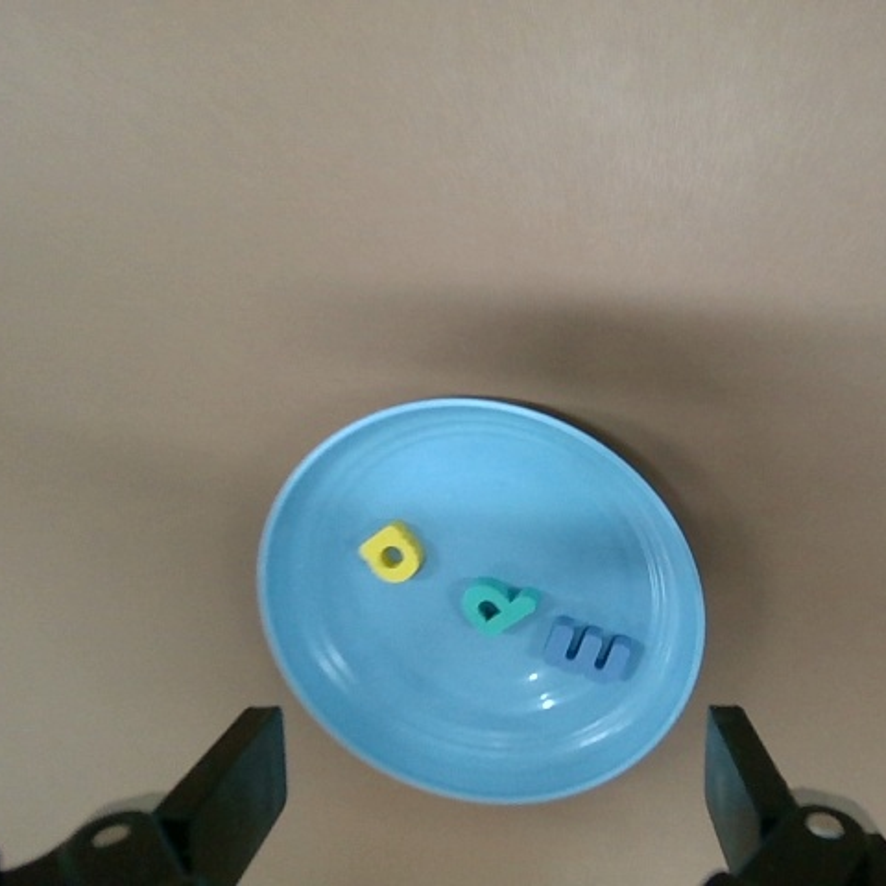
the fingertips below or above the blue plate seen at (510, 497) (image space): below
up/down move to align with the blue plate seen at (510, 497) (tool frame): up 0.029m
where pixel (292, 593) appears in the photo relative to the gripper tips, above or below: above
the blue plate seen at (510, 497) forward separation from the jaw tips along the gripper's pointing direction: 0.152m
